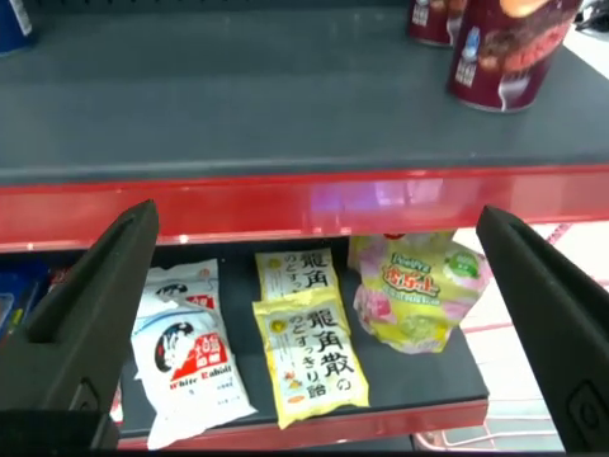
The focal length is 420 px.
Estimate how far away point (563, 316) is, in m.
0.089
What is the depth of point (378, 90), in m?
0.321
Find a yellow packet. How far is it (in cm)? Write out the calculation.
Pixel: (314, 367)
Endpoints: (296, 293), (325, 413)
Size in pixels = sqrt((325 - 296)^2 + (413 - 293)^2) = 123 px
Real size ≈ 18.2 cm
Distance = focal length * real size / size in pixels = 420 * 18.2 / 123 = 62.1 cm
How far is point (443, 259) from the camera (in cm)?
52.4
